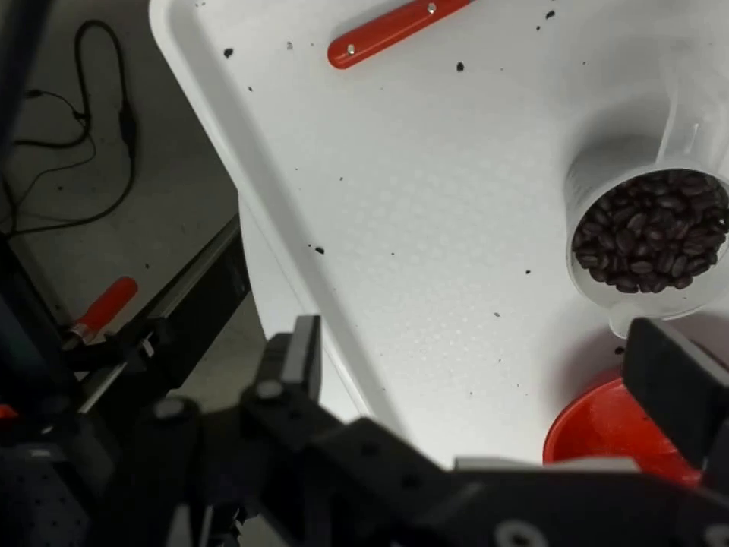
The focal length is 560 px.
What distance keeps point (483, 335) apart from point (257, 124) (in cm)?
22.1

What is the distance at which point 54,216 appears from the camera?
1.352 metres

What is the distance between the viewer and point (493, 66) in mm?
328

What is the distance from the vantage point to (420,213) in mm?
380

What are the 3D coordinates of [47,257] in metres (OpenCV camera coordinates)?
(-0.804, -0.039, 1.416)

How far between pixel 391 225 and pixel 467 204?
0.177 ft

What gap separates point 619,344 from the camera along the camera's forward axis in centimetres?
39.6

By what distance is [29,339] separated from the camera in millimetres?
382

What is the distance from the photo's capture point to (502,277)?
1.279 ft

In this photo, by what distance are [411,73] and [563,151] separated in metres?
0.105

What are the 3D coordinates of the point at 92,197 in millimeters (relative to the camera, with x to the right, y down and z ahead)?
(-640, -178, 1311)

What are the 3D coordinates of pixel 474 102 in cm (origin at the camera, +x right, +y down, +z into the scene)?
(6.7, -10.4, 33.9)

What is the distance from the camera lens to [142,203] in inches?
51.02

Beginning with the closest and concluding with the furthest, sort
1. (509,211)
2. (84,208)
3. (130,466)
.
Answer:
(130,466) → (509,211) → (84,208)

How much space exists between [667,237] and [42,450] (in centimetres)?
38.4

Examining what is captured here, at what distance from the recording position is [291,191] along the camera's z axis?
391 mm

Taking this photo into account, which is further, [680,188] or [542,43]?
[542,43]

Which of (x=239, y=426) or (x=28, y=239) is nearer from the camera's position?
(x=239, y=426)

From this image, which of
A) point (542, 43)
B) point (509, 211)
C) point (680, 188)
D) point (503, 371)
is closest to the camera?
point (680, 188)

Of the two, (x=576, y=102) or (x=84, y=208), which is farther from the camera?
(x=84, y=208)

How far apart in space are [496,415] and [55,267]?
4.375ft

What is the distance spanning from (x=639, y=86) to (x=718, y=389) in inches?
9.80

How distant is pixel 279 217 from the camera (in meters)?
0.387
